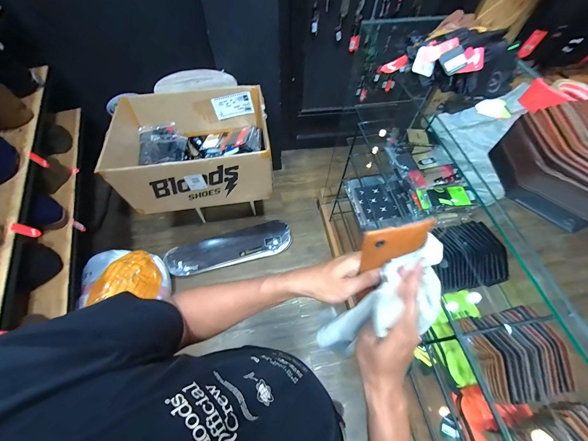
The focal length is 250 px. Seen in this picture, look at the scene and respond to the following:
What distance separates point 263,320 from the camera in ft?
4.514

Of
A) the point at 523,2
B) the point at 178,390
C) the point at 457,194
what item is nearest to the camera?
the point at 178,390

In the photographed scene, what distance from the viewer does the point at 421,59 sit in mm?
610

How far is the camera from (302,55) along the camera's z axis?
140.9 centimetres

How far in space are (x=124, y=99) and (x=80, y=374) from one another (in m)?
1.318

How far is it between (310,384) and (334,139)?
172.7 cm

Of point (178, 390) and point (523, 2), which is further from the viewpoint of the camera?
point (523, 2)

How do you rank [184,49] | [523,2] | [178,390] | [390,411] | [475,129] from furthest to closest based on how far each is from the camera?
[475,129], [523,2], [184,49], [390,411], [178,390]

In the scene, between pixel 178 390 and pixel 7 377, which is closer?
pixel 7 377

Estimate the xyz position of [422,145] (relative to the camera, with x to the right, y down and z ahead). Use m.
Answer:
(0.536, -0.314, 1.043)

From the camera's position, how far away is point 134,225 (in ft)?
5.304

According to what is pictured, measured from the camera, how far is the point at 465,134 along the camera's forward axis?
1.696 metres

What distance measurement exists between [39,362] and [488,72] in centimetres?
91.1

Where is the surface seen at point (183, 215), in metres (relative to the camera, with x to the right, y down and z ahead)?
(-0.733, -0.036, 1.655)

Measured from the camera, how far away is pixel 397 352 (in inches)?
11.98

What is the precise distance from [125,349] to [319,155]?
1843mm

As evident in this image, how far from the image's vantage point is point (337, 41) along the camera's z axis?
1401 mm

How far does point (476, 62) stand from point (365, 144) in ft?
1.838

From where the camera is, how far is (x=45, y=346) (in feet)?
0.703

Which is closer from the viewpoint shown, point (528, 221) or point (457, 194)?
point (457, 194)

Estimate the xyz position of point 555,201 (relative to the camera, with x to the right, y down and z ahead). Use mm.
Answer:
(447, -33, 428)

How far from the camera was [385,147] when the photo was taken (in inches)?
43.16

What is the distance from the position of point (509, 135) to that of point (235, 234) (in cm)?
144.6
